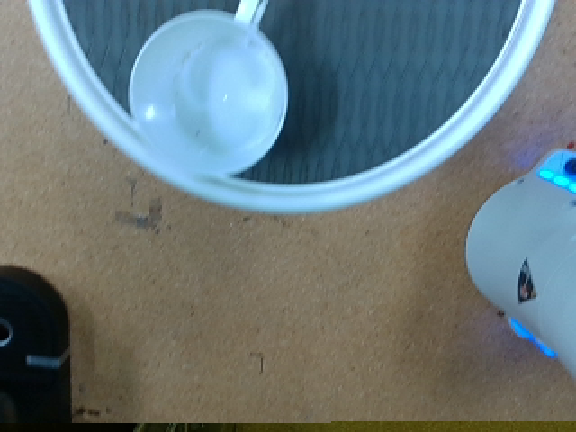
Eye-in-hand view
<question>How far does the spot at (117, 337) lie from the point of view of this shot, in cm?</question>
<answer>That's 57.3 centimeters.</answer>
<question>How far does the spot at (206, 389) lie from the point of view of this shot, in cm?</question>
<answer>That's 58.7 centimeters.</answer>
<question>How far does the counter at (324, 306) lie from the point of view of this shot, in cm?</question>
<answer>That's 56.0 centimeters.</answer>
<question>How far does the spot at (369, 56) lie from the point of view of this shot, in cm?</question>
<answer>That's 32.9 centimeters.</answer>
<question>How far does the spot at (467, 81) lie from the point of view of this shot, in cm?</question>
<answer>That's 32.8 centimeters.</answer>
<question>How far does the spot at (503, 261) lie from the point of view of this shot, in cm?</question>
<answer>That's 47.9 centimeters.</answer>
